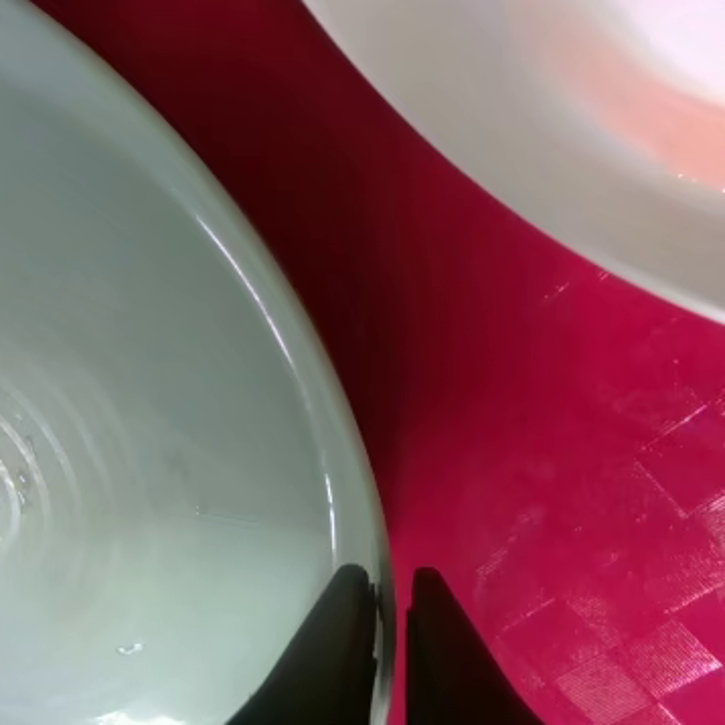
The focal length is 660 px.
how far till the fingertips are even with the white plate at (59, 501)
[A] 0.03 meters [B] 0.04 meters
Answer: [A] 0.03 meters
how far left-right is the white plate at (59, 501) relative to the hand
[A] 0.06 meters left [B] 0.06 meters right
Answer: [A] 0.06 meters left
